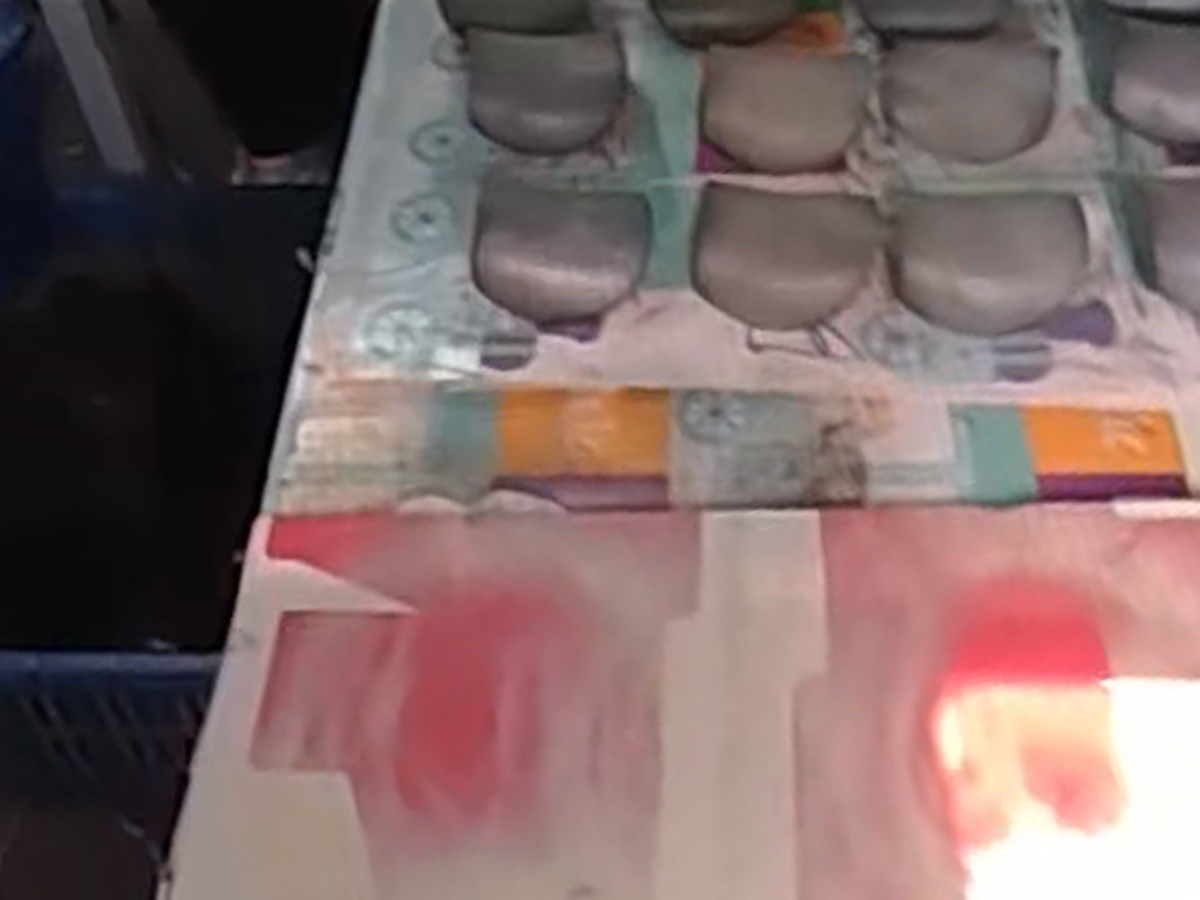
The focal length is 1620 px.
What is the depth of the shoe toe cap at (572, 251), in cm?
87.6
